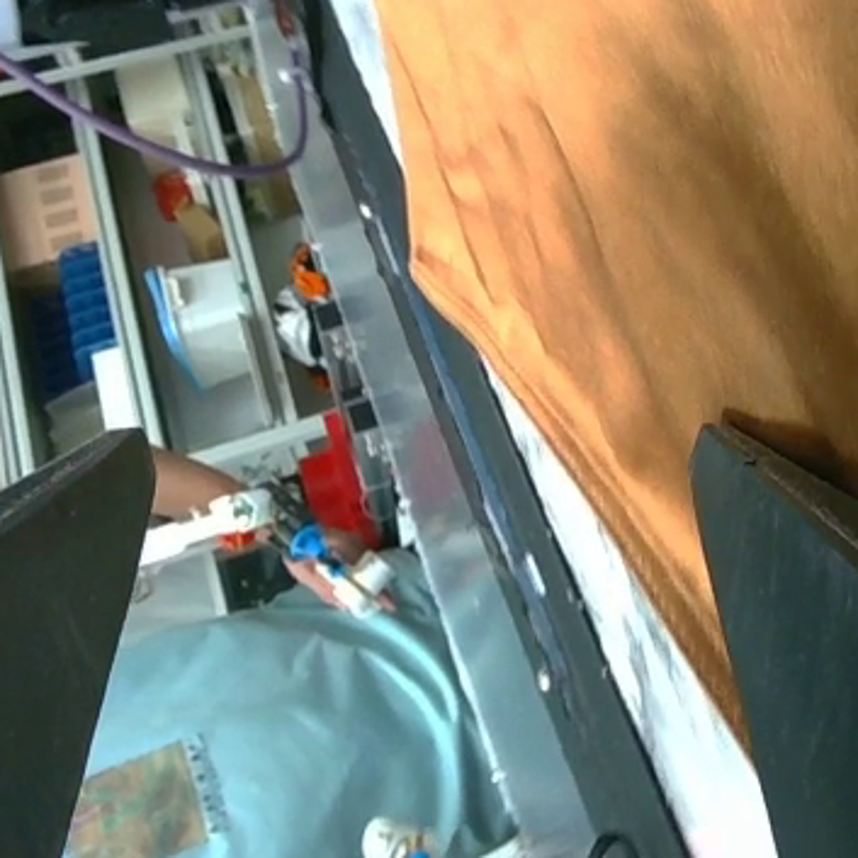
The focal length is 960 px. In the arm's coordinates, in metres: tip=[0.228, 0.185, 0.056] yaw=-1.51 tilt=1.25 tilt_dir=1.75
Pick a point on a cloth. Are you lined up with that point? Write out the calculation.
Cloth: pixel (798, 42)
Where the gripper would land, going straight down: (673, 371)
Gap right in the picture ≈ 0.001 m
Gap up in the picture ≈ 0.069 m
Picture right, in the arm's axes = (cos(yaw), sin(yaw)) = (cos(-1.51), sin(-1.51)) = (0.061, -0.998)
Picture up, in the arm's axes = (-sin(yaw), cos(yaw)) = (0.998, 0.061)
Move = gap right × picture right + gap up × picture up = 0.001 × (0.061, -0.998) + 0.069 × (0.998, 0.061) = (0.069, 0.003) m
Target = tip + move = (0.228, 0.185) + (0.069, 0.003) = (0.297, 0.188) m
Distance to move = √(0.069² + 0.003²) = 0.069 m
Lined up (within 0.02 m)? 0.069 ≥ 0.02, so no
